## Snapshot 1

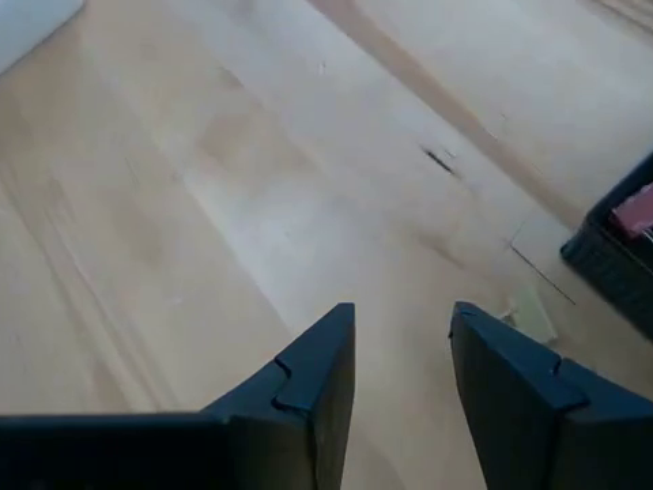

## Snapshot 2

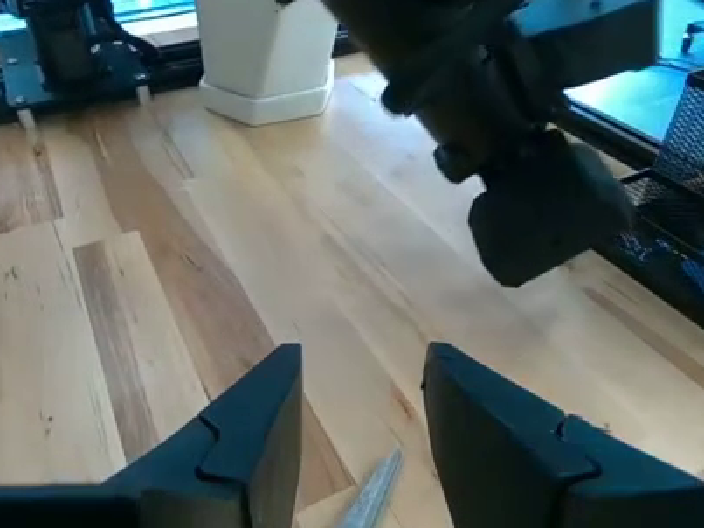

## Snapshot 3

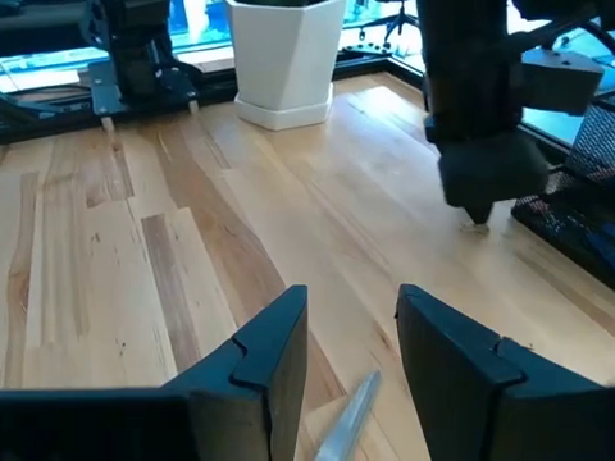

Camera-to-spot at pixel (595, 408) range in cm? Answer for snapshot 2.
Roughly 28.0 centimetres.
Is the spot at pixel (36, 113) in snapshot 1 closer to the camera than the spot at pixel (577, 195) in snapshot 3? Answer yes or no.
Yes.
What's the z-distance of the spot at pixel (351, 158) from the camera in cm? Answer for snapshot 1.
Roughly 15.6 centimetres.
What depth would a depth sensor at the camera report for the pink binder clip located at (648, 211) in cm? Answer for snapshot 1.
Roughly 11.4 centimetres.
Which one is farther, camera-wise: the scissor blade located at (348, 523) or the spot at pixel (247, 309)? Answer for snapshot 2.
The spot at pixel (247, 309).
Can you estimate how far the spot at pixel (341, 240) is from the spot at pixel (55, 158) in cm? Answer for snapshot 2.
Roughly 25.8 centimetres.
